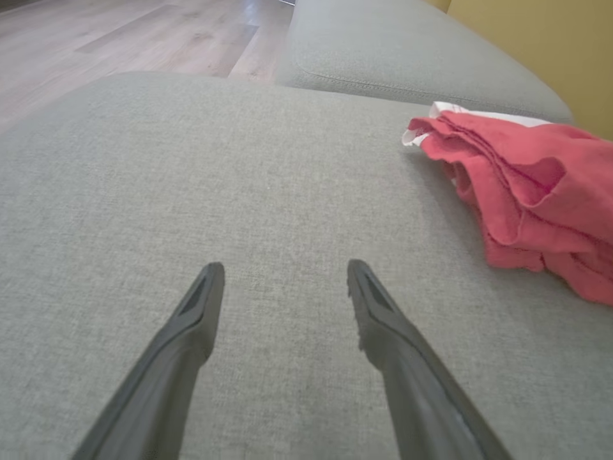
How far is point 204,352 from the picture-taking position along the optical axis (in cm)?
7.9

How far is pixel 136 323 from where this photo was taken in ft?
0.443

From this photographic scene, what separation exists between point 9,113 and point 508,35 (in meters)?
1.513

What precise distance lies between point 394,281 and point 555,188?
8.5 cm

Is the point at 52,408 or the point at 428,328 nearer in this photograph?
the point at 52,408

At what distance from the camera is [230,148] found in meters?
0.241

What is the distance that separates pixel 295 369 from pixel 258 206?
0.102 meters

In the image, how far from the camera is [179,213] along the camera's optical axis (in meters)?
0.184

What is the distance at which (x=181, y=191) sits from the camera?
0.647 ft

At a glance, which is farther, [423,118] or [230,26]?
[230,26]

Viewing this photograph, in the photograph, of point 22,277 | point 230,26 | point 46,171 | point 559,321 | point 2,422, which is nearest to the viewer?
point 2,422

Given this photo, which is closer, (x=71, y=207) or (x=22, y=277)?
(x=22, y=277)

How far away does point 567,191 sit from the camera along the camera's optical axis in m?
0.146

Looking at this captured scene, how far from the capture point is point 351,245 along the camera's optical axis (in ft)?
0.602

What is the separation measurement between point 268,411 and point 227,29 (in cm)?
227.3

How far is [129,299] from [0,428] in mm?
66

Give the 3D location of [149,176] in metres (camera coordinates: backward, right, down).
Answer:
(-0.205, -0.106, -0.036)

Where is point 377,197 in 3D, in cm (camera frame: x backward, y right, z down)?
(-21.7, 4.8, -2.2)

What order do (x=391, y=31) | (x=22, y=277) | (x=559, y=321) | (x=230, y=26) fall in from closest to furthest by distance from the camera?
1. (x=22, y=277)
2. (x=559, y=321)
3. (x=391, y=31)
4. (x=230, y=26)

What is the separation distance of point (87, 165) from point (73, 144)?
0.039 m

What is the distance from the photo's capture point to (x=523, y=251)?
171mm

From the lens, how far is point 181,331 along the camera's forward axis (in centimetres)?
7.3

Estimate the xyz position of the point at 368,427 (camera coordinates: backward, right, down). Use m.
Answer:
(-0.123, 0.025, 0.079)
